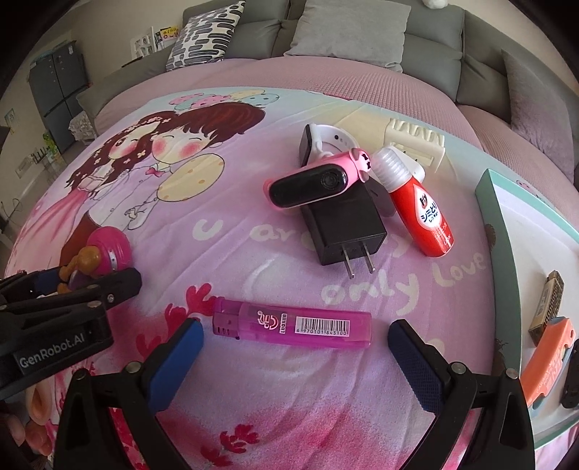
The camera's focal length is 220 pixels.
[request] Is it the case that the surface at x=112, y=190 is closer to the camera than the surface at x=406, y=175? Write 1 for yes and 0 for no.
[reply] 0
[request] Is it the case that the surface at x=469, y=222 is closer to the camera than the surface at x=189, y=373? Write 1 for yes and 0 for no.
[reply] 0
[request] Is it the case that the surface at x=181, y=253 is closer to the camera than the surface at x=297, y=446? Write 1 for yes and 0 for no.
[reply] 0
